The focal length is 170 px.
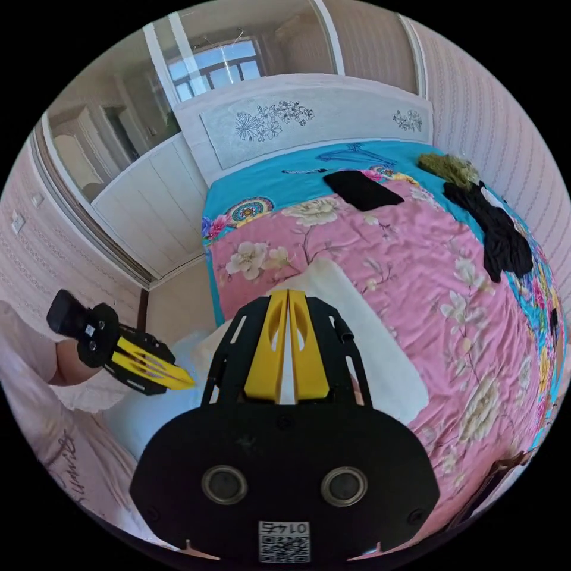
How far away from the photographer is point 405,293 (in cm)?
31.0

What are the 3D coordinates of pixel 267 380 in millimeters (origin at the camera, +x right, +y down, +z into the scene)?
(-7, 36, 63)

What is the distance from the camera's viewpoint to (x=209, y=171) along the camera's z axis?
701 millimetres

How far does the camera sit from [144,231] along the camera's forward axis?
0.926 m

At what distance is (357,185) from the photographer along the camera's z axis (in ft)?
1.669

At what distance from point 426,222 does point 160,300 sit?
1815 mm

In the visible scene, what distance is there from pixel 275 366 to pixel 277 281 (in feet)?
1.020

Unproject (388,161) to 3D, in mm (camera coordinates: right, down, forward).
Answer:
(554, -698, 628)

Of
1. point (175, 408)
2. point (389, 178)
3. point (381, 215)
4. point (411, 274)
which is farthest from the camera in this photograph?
point (389, 178)

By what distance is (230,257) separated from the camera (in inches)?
17.78

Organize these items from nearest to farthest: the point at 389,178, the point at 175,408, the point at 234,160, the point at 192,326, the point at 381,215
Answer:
the point at 175,408
the point at 381,215
the point at 389,178
the point at 234,160
the point at 192,326

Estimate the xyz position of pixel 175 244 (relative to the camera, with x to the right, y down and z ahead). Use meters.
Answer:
(-0.880, -0.382, 1.137)

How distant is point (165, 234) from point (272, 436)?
4.674 feet

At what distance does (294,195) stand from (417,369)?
62.9cm

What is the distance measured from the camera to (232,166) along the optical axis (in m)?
0.719

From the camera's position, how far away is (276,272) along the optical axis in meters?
0.387

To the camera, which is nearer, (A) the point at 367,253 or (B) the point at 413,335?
(B) the point at 413,335

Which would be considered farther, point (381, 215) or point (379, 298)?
point (381, 215)

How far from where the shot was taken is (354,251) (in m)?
0.383

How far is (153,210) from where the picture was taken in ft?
2.779

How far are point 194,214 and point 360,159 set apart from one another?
111.0 cm

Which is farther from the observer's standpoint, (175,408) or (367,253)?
(367,253)

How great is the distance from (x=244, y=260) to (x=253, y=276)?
0.205 ft
